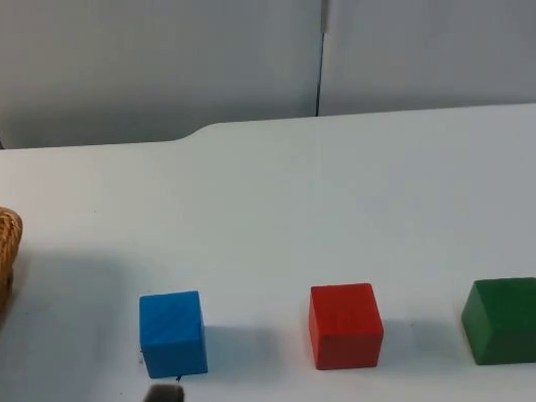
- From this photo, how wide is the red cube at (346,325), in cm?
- About 5.9 cm
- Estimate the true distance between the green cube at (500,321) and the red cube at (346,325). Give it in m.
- About 0.109 m
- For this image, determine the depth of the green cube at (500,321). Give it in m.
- About 0.450 m
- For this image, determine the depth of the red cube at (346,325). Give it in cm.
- About 45.6 cm
